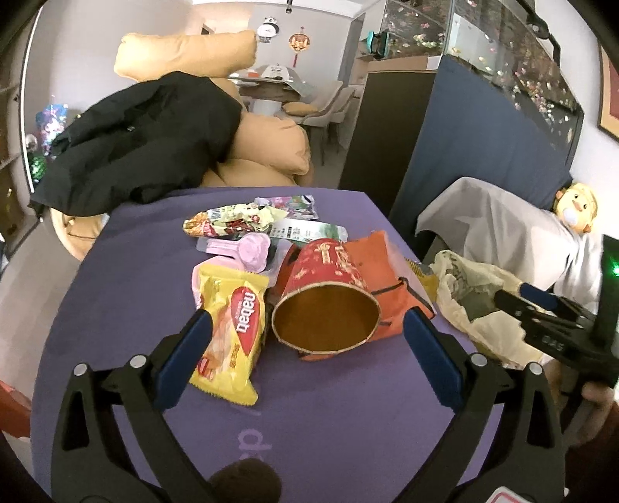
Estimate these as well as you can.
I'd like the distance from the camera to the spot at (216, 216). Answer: 31.3 centimeters.
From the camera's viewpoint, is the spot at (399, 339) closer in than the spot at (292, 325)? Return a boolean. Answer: False
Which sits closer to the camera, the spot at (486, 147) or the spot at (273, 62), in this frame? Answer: The spot at (486, 147).
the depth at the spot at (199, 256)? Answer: 29.8 centimeters.
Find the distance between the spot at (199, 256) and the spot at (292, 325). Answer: 18.8 centimeters.
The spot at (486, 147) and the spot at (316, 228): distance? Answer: 54.3 centimeters.
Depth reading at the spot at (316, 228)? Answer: 33.5 centimeters.
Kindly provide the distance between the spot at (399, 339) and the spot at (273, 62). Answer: 447.1 centimeters.
